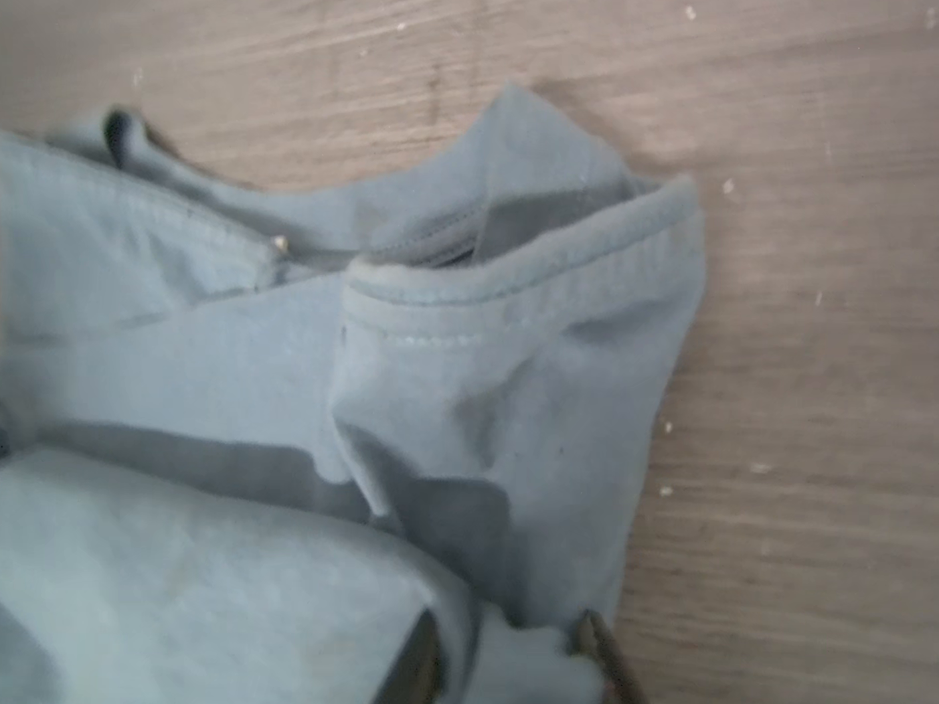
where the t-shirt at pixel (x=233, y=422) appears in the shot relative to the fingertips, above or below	above
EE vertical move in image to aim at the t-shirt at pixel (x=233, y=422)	up
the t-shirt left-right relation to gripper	left
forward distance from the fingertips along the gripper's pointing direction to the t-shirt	4.6 centimetres
